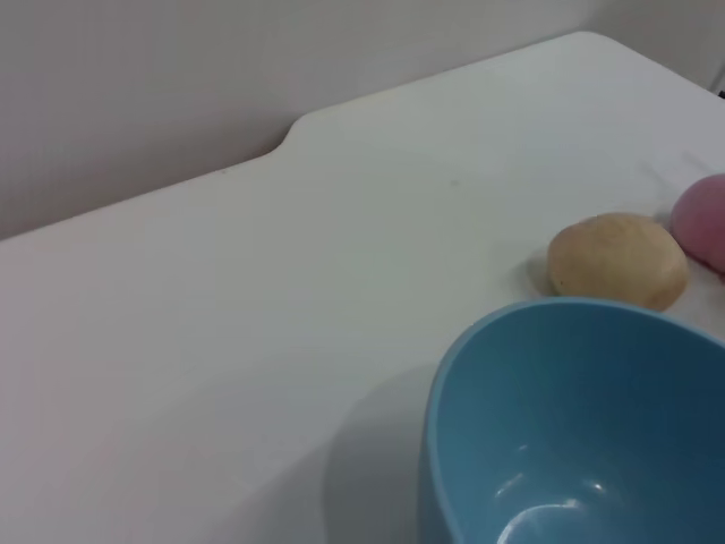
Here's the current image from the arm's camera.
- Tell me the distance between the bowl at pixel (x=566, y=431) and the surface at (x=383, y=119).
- 26.5 centimeters.
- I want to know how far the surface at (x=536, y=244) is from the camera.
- 39.8 centimeters.
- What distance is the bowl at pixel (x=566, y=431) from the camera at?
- 26.4 centimeters.
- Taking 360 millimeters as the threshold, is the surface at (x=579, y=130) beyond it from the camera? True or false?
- True.
